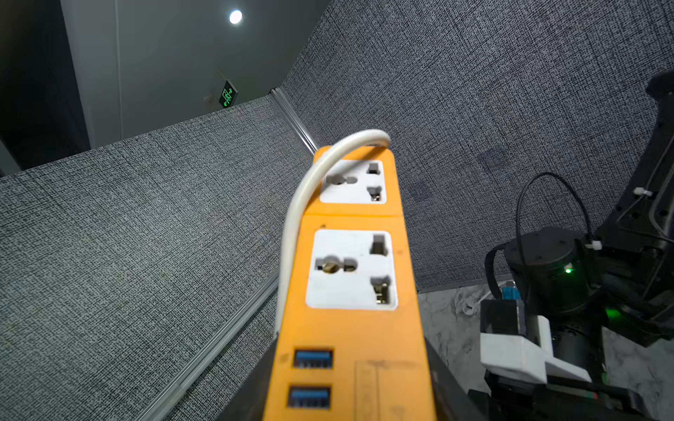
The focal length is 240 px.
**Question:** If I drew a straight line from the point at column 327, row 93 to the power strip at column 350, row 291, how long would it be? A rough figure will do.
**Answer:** 0.82 m.

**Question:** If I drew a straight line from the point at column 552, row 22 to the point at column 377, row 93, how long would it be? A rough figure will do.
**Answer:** 0.40 m.

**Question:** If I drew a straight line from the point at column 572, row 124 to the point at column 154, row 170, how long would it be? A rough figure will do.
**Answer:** 0.99 m.

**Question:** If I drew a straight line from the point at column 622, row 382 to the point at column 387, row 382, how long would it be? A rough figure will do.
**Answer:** 0.64 m.

